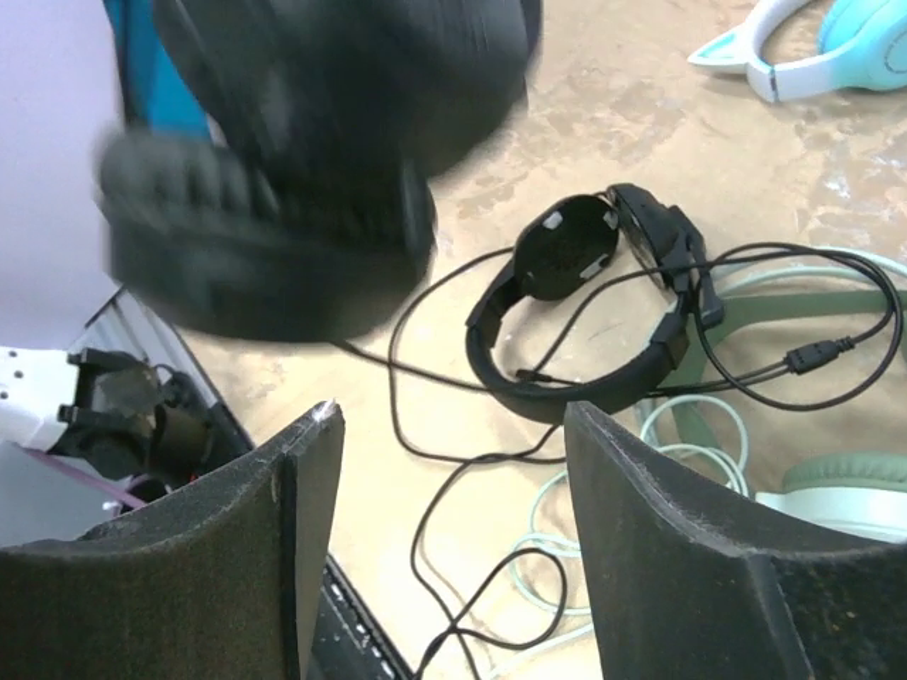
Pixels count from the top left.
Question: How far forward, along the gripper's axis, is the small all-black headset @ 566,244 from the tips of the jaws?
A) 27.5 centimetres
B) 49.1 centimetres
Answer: A

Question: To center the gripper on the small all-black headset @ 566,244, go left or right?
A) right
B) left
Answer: A

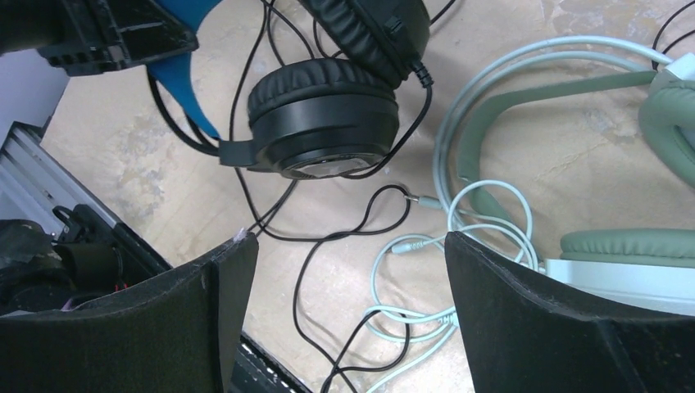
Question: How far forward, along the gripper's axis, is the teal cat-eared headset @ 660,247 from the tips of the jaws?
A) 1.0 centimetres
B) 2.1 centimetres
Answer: B

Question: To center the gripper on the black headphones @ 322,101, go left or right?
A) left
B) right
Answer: A

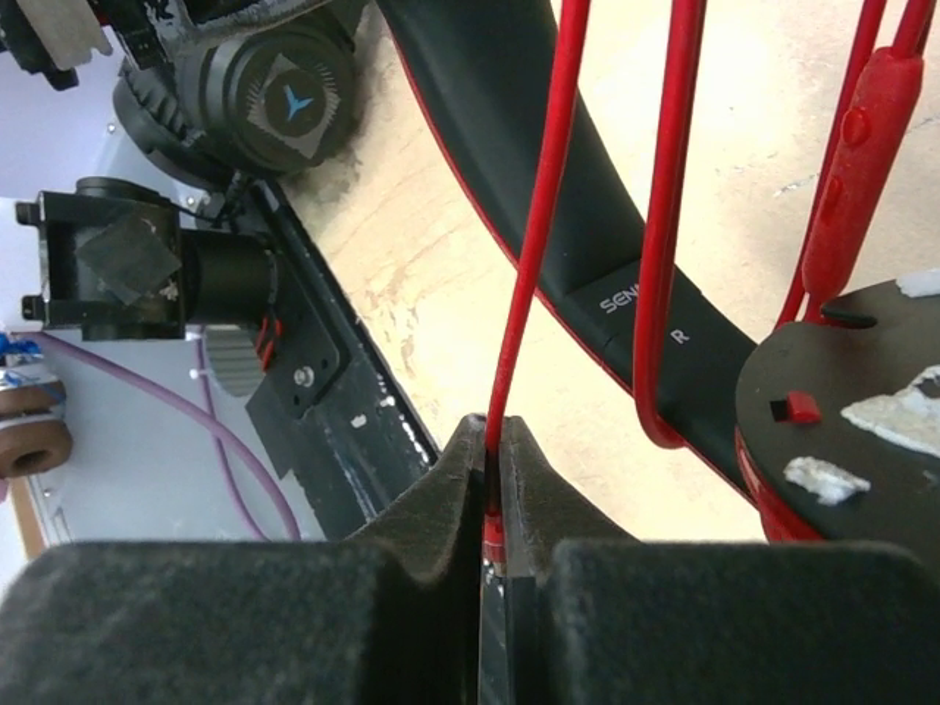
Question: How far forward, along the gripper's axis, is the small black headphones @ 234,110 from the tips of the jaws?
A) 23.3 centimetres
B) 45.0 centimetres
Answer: A

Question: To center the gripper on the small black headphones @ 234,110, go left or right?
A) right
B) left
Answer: B

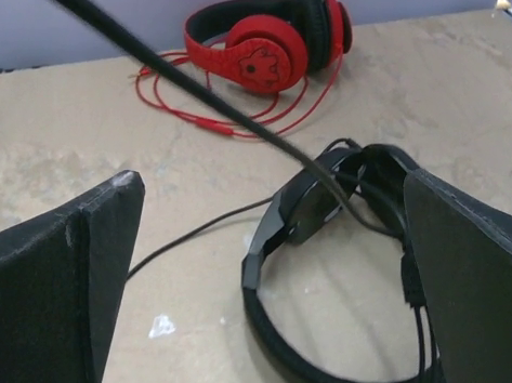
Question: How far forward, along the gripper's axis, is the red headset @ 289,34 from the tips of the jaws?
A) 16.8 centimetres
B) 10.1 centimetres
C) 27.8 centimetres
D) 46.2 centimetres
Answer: C

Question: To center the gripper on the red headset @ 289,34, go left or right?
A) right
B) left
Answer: A

